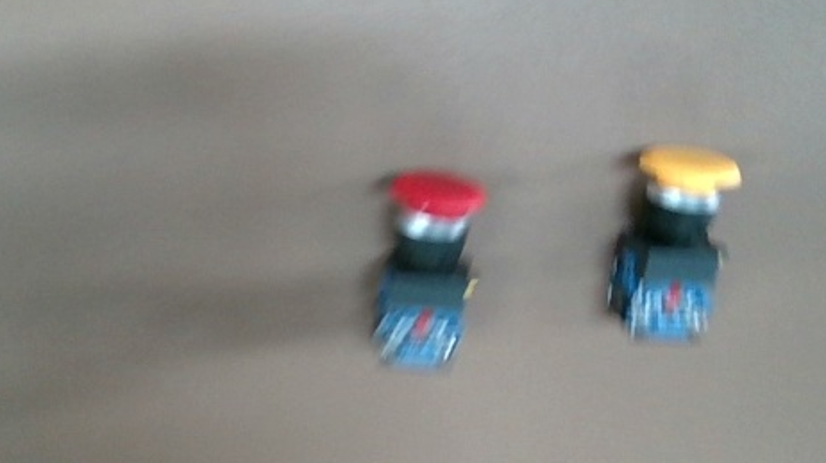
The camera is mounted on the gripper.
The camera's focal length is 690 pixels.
<question>Shove the red cap at x=442, y=195 toward the yellow-capped button at x=683, y=168: does it go left or right in this picture?
1. left
2. right</question>
<answer>2. right</answer>
<question>Quick one: tapping the red cap at x=442, y=195 to move it nearer the yellow-capped button at x=683, y=168. right or left side, as seen in the image?
1. right
2. left</question>
<answer>2. left</answer>
